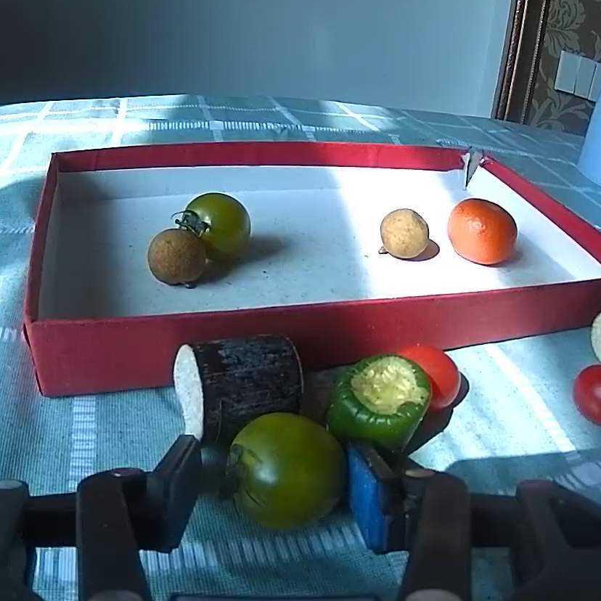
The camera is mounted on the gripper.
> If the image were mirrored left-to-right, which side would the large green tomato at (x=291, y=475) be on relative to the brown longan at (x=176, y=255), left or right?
left
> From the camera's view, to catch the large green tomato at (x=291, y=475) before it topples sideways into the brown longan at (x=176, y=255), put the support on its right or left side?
left
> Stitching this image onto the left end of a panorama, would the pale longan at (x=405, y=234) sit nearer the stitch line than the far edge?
yes
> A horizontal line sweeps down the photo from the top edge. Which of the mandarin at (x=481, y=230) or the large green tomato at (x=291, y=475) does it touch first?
the mandarin
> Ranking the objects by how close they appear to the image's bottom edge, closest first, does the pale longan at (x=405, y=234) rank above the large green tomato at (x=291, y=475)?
no
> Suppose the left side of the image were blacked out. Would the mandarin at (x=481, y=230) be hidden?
no
